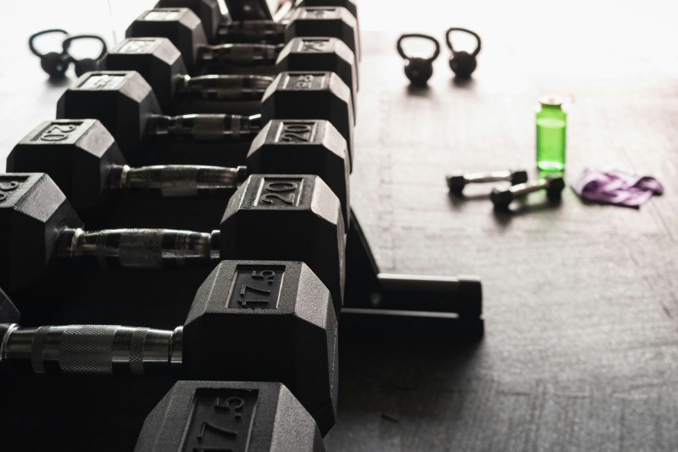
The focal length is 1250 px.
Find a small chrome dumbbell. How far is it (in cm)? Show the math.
Position in the image: (484, 177)
Opposite edges: (447, 182), (527, 174)
Span in the image = √((527 - 447)² + (182 - 174)²) = 80 px
True span ≈ 21.5 cm
Depth = focal length · true span / span in the image = 1250 · 21.5 / 80 = 335.9 cm
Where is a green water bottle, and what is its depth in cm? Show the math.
Position in the image: (551, 134)
Opposite edges: (551, 95), (551, 171)
Span in the image = 171 - 95 = 76 px
True span ≈ 21.1 cm
Depth = focal length · true span / span in the image = 1250 · 21.1 / 76 = 347.0 cm
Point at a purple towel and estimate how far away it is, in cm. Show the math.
Position in the image: (616, 188)
Opposite edges: (572, 184), (663, 191)
Span in the image = √((663 - 572)² + (191 - 184)²) = 91 px
True span ≈ 24.4 cm
Depth = focal length · true span / span in the image = 1250 · 24.4 / 91 = 335.2 cm
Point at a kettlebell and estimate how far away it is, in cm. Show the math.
Position in the image: (417, 63)
Opposite edges: (415, 33), (421, 85)
Span in the image = √((421 - 415)² + (85 - 33)²) = 52 px
True span ≈ 17.5 cm
Depth = focal length · true span / span in the image = 1250 · 17.5 / 52 = 420.7 cm
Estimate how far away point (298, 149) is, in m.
1.899
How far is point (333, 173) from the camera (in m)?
1.913
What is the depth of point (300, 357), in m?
1.667
